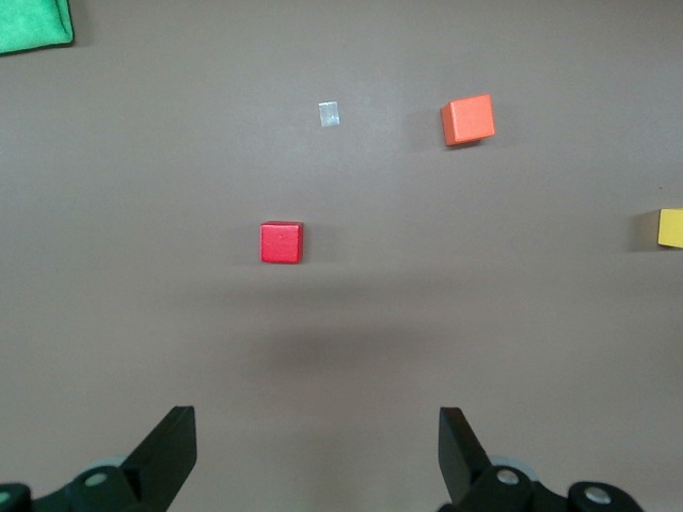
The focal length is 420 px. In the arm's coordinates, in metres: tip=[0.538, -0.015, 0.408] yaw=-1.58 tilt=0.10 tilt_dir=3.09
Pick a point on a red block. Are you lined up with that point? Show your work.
Red block: pixel (281, 237)
Where the gripper would land: (338, 248)
Gap right in the picture ~ -0.070 m
Gap up in the picture ~ 0.024 m
Picture right, in the arm's axes = (cos(yaw), sin(yaw)) = (cos(-1.58), sin(-1.58)) = (-0.009, -1.000)
Picture up, in the arm's axes = (-sin(yaw), cos(yaw)) = (1.000, -0.009)
Move = gap right * picture right + gap up * picture up = -0.070 * (-0.009, -1.000) + 0.024 * (1.000, -0.009) = (0.025, 0.070) m
Target = tip + move = (0.538, -0.015) + (0.025, 0.070) = (0.563, 0.055) m
Distance to move = sqrt(0.025**2 + 0.070**2) = 0.074 m
Lined up (within 0.02 m)? 0.074 >= 0.02, so no
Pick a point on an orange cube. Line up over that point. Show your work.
Orange cube: pixel (465, 116)
Where the gripper would land: (338, 248)
Gap right in the picture ~ 0.159 m
Gap up in the picture ~ 0.166 m
Picture right, in the arm's axes = (cos(yaw), sin(yaw)) = (cos(-1.58), sin(-1.58)) = (-0.009, -1.000)
Picture up, in the arm's axes = (-sin(yaw), cos(yaw)) = (1.000, -0.009)
Move = gap right * picture right + gap up * picture up = 0.159 * (-0.009, -1.000) + 0.166 * (1.000, -0.009) = (0.165, -0.160) m
Target = tip + move = (0.538, -0.015) + (0.165, -0.160) = (0.703, -0.175) m
Distance to move = sqrt(0.165**2 + (-0.160)**2) = 0.230 m
Lined up already (within 0.02 m)? 0.230 >= 0.02, so no
